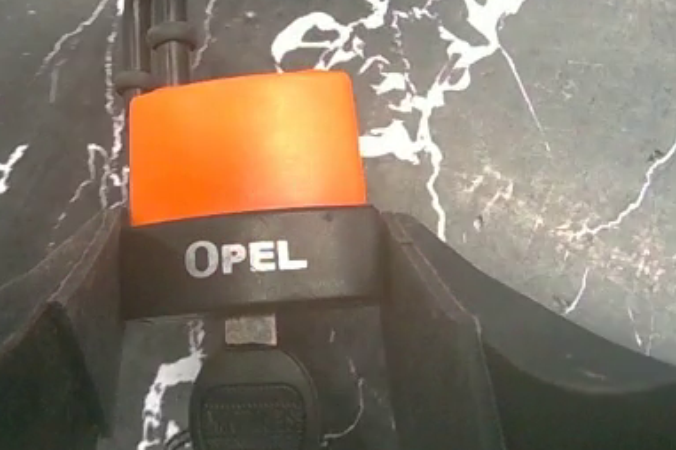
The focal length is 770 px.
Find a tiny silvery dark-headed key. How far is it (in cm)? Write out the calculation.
Position in the image: (254, 406)
Edge pixels: (190, 418), (320, 418)
Size in the image = 320 - 190 = 130 px
Real size ≈ 2.2 cm
Depth = focal length · real size / size in the image = 770 · 2.2 / 130 = 13.0 cm
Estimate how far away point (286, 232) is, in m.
0.12
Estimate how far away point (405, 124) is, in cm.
21.3
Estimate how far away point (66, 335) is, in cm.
9.8
